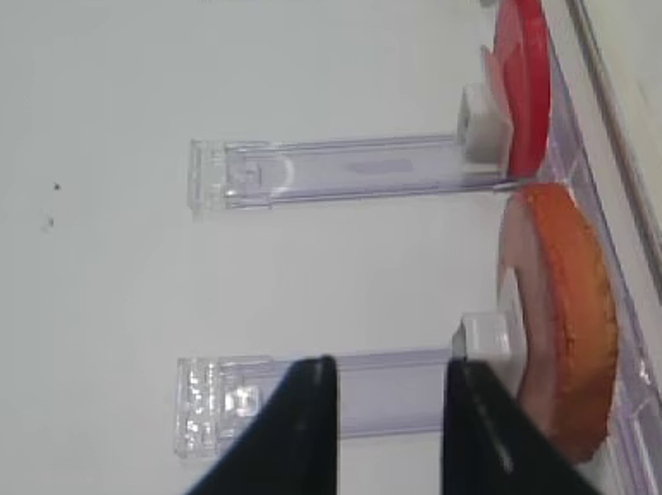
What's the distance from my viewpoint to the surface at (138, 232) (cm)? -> 41.0 cm
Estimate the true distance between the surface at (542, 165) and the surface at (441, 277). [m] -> 0.077 m
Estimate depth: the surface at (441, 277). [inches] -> 14.9 in
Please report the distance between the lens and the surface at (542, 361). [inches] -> 10.6 in
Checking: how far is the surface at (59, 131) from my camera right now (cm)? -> 45.1 cm
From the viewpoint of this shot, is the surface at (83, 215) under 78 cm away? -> yes
